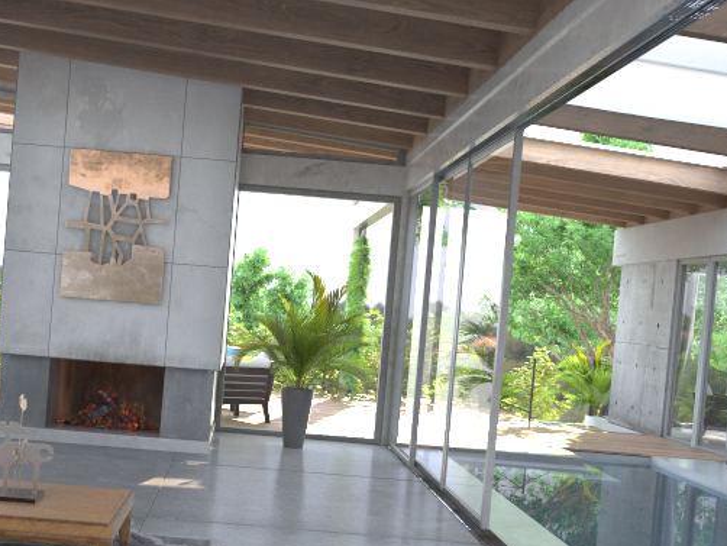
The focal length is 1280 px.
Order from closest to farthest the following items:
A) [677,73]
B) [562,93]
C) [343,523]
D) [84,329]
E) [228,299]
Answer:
[562,93] → [343,523] → [677,73] → [84,329] → [228,299]

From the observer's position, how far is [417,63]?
1003 cm

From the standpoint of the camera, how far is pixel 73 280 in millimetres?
11476

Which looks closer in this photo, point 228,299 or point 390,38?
point 390,38

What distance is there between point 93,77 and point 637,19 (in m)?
6.91

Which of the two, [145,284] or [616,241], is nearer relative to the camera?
[145,284]

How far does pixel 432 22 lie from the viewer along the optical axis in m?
8.86

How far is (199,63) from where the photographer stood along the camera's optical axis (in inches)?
435

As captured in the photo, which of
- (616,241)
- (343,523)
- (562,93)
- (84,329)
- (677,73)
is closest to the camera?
(562,93)

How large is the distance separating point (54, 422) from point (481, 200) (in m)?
4.84

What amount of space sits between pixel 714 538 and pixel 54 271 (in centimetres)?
604

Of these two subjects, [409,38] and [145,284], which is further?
[145,284]

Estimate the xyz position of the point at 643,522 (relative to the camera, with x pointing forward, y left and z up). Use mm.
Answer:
(10301, -2209, -1976)

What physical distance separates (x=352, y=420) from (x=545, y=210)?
8.22 m

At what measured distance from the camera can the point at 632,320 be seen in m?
20.0

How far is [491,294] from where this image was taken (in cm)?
922

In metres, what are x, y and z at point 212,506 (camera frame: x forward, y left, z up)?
(8.68, 1.03, -1.60)

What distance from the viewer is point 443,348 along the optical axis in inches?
439

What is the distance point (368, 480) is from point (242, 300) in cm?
356

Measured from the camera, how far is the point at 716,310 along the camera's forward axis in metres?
16.7

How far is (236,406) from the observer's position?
13756 mm

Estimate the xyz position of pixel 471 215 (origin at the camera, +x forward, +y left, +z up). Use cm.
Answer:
(1039, -85, 46)

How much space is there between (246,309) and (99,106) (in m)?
3.13
